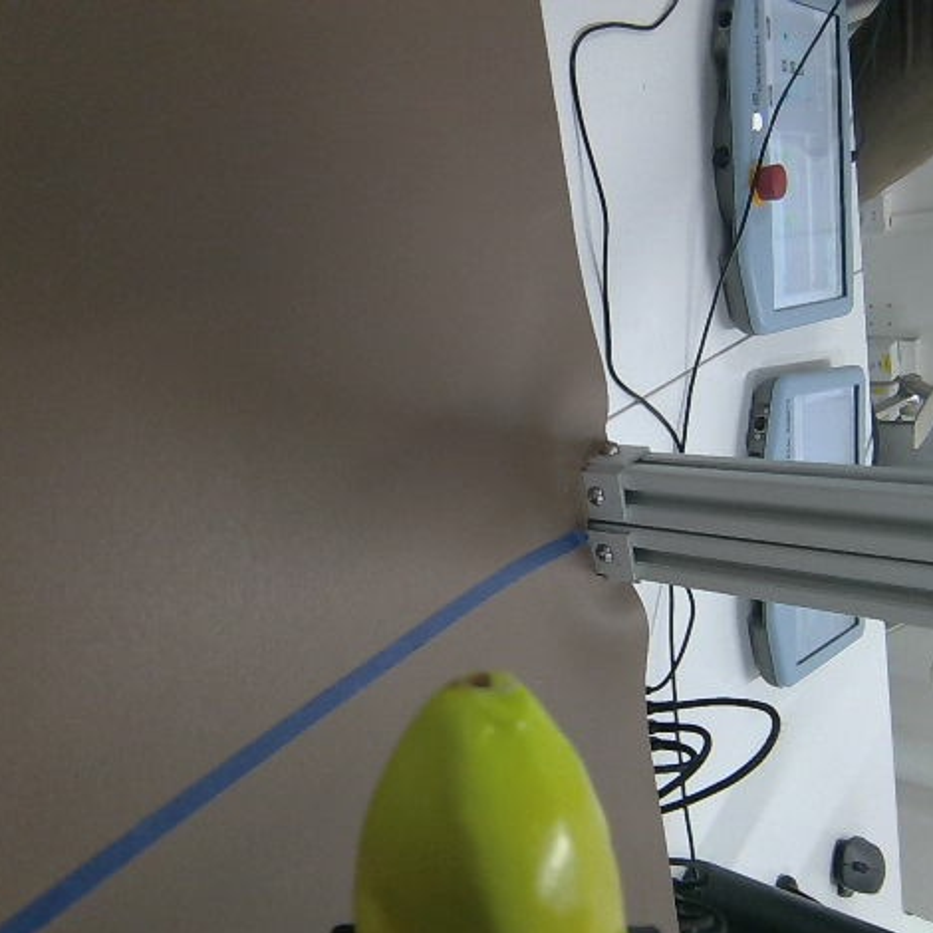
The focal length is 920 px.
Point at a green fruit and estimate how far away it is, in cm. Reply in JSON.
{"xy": [485, 842], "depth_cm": 13.8}
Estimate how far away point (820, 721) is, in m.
1.033
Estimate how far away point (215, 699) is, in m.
0.332
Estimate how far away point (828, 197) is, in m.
0.878
